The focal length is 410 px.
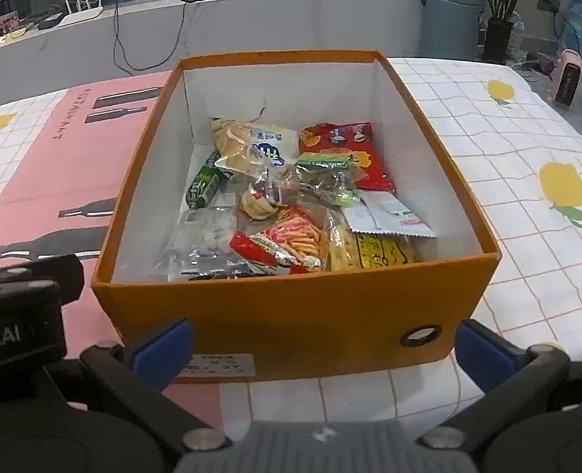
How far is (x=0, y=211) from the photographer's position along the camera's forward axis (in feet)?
1.327

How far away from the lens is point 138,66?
4.983 ft

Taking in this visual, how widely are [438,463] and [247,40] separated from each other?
1.688 metres

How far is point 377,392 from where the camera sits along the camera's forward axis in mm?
262

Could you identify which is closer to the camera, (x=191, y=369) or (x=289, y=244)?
(x=191, y=369)

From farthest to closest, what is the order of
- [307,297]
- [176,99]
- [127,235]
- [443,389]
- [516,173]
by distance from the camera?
[516,173]
[176,99]
[443,389]
[127,235]
[307,297]

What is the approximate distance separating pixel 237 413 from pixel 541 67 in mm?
2104

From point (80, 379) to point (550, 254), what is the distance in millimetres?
390

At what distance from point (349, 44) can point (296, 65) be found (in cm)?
134.9

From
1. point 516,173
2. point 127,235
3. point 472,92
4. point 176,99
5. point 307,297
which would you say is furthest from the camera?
point 472,92

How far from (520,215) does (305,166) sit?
9.08 inches

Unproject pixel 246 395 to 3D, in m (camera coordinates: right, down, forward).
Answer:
(-0.031, 0.108, 0.263)

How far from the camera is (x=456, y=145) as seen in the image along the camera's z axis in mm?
462

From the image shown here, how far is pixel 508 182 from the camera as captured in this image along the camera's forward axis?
0.411m

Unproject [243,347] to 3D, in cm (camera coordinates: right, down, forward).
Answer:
(-2.8, 6.4, 23.2)

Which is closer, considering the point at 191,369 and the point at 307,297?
the point at 307,297

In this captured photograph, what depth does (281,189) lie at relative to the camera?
328 mm

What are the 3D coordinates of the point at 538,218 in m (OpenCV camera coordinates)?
(0.255, -0.017, 0.369)

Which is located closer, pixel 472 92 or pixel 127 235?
pixel 127 235

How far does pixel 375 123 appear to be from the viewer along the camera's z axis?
0.416 metres

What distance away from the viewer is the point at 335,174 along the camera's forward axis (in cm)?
32.3

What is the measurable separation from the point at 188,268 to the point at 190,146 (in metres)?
0.189

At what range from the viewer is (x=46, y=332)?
9.1 centimetres
